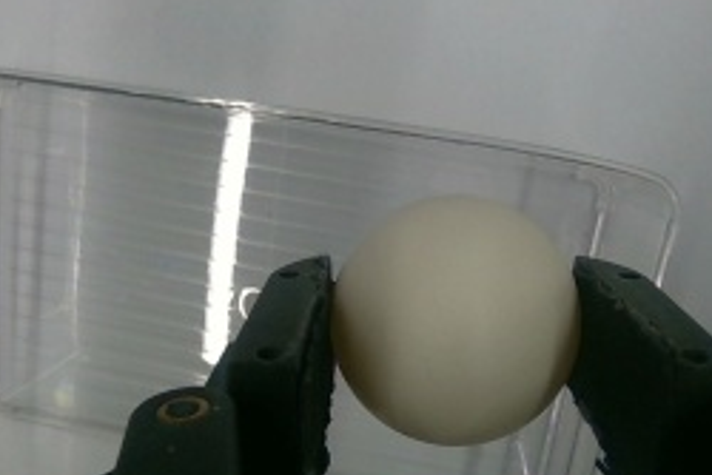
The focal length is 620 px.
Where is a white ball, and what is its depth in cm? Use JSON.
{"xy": [454, 302], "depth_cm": 8.1}
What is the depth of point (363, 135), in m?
0.247
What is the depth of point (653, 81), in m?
0.232
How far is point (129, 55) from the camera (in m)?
0.251
